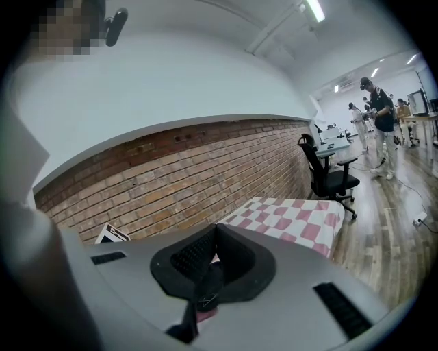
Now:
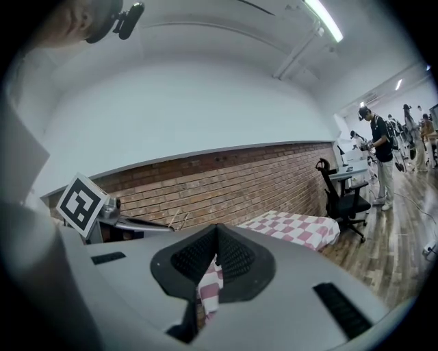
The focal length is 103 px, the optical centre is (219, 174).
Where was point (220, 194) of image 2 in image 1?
[185, 185]
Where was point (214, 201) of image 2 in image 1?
[179, 197]
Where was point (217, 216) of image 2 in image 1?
[187, 215]
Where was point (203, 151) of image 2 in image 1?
[153, 127]
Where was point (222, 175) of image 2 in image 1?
[187, 159]
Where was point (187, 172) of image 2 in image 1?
[137, 161]
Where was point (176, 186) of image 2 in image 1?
[124, 183]
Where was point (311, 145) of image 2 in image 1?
[289, 122]
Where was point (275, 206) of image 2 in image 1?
[258, 190]
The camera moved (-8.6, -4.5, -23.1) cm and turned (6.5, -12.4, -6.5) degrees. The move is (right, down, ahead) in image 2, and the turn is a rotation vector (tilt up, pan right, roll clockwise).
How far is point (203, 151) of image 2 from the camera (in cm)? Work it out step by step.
Same point in image 1: (153, 127)
Lens distortion: too large to triangulate
Depth by eye ≈ 79.2 cm
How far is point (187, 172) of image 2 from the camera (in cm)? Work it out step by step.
Same point in image 1: (137, 161)
Lens distortion: too large to triangulate
Depth by eye ≈ 84.2 cm
